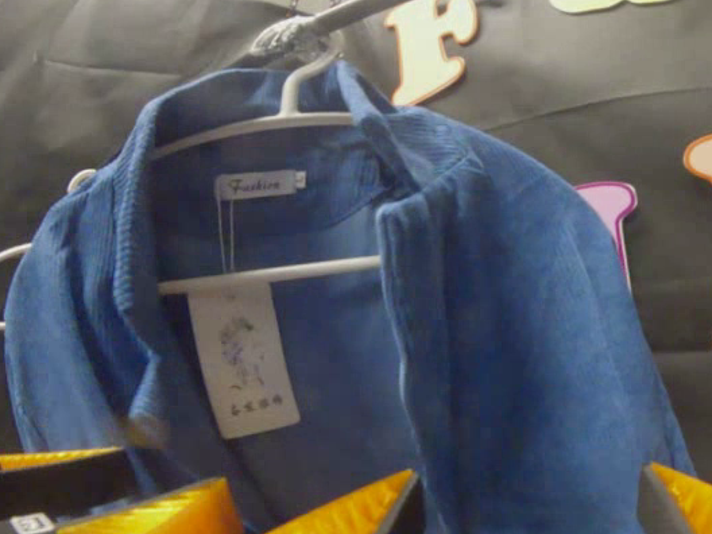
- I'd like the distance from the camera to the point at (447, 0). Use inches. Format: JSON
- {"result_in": 24.4}
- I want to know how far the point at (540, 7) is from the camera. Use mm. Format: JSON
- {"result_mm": 508}
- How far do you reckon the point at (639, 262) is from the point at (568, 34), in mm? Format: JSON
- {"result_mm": 383}
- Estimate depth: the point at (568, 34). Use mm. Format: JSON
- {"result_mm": 471}
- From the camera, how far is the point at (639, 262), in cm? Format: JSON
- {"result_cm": 39.1}
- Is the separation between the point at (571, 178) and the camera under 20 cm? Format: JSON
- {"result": false}
